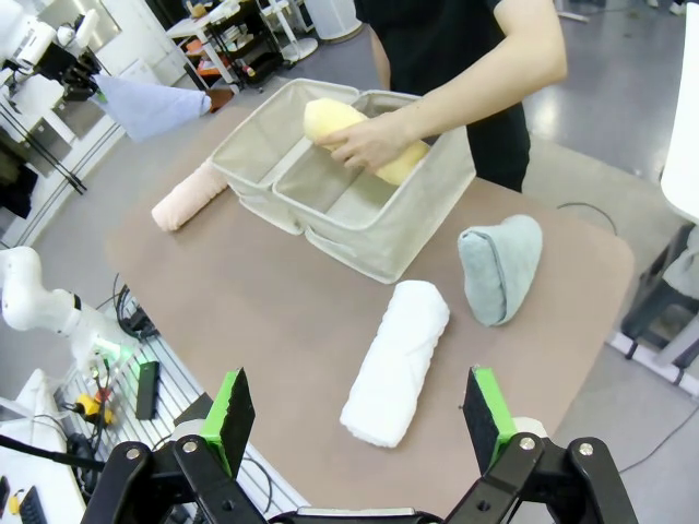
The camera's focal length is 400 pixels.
Prompt: To reach the pink roll at [194, 191] from the image centre, should the gripper move away from or towards the image's right edge?
Response: away from

Prompt: If the picture were gradually cropped from its left side, which of the white roll at [379, 408] or the pink roll at [194, 191] would survive longer?
Response: the white roll

